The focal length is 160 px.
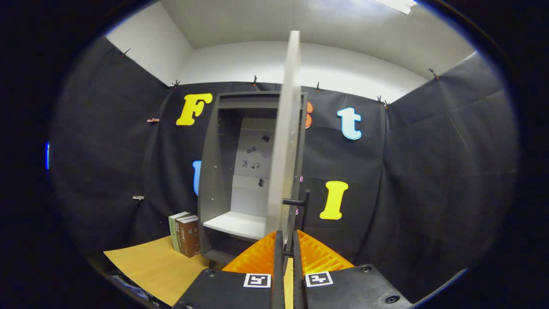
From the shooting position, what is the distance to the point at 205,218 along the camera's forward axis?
61.6 centimetres

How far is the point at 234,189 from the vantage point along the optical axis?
86.6cm

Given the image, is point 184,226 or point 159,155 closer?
point 184,226

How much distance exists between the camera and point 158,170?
108.4cm

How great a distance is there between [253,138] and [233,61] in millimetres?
1011

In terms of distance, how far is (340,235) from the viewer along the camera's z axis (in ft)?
2.744

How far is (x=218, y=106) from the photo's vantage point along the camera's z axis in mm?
676

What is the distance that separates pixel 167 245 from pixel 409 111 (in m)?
1.795

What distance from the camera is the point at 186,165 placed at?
1.064 m

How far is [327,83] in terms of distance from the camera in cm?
109.1

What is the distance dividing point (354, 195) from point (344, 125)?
0.512 meters

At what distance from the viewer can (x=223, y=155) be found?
775 millimetres

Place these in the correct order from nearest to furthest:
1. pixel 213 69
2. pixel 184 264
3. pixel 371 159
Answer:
pixel 184 264 → pixel 371 159 → pixel 213 69

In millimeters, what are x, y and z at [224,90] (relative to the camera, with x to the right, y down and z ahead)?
(-399, -581, 1152)

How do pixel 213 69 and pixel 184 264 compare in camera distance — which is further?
pixel 213 69

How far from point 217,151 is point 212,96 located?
0.711 metres

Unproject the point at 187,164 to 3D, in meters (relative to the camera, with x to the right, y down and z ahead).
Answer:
(-0.636, 0.074, 1.065)

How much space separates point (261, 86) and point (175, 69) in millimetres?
1151

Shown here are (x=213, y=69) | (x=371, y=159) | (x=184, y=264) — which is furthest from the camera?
(x=213, y=69)

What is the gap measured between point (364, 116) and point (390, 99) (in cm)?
38.4

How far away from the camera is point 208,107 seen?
113.4 cm

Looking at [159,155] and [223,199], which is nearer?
[223,199]

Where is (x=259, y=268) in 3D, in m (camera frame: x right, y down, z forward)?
(-0.011, 0.079, 0.075)
